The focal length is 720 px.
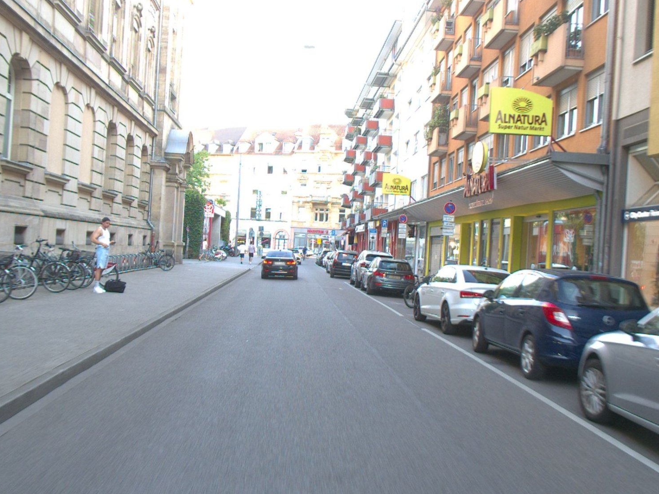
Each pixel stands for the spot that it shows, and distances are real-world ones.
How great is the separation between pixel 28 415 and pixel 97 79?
20.9 metres

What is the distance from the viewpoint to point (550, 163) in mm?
18749

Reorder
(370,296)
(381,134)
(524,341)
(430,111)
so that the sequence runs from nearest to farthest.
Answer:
(524,341), (370,296), (430,111), (381,134)

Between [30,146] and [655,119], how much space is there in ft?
51.4

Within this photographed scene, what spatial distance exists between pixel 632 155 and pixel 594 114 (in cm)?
291

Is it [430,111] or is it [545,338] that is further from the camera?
[430,111]

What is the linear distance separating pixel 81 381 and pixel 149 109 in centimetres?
2980

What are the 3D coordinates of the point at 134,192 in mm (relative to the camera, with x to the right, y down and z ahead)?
(-9165, -2472, 33470)

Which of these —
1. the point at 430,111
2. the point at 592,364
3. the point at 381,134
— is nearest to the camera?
the point at 592,364

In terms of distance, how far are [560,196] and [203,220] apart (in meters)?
42.4

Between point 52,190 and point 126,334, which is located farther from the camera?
point 52,190

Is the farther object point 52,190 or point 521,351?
point 52,190

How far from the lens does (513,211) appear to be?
86.5 feet

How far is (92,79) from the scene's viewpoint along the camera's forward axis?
81.7ft

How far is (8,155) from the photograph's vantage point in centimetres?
1945

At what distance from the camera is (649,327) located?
6645 mm

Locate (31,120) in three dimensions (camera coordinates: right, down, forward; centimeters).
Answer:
(-833, -336, 1977)

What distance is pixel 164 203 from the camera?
37.9 meters

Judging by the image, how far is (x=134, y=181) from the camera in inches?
1313

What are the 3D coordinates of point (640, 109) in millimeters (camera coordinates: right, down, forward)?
(7237, -3052, 17035)

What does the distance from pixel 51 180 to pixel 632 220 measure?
53.9 feet

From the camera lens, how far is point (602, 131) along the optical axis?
19010 millimetres

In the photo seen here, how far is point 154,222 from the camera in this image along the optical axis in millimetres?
37351
